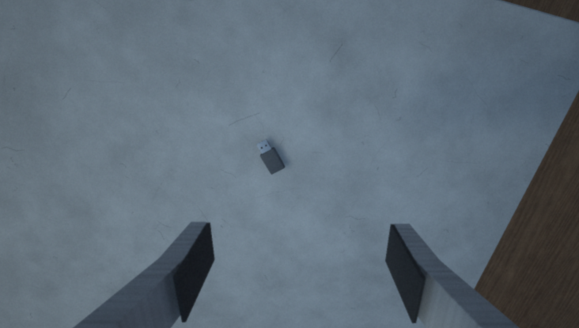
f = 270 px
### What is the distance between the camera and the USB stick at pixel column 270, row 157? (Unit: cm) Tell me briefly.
Around 28.8 cm.

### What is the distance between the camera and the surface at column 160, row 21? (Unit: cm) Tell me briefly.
Around 26.1 cm.

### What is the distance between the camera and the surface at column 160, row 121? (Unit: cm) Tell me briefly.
Around 29.0 cm.

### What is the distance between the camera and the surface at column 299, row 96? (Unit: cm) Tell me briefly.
Around 27.6 cm.

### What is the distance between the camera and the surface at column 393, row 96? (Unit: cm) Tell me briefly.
Around 27.1 cm.

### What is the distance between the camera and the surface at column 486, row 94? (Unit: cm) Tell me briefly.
Around 26.6 cm.

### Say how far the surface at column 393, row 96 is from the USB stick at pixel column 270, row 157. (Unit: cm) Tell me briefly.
They're about 14.4 cm apart.

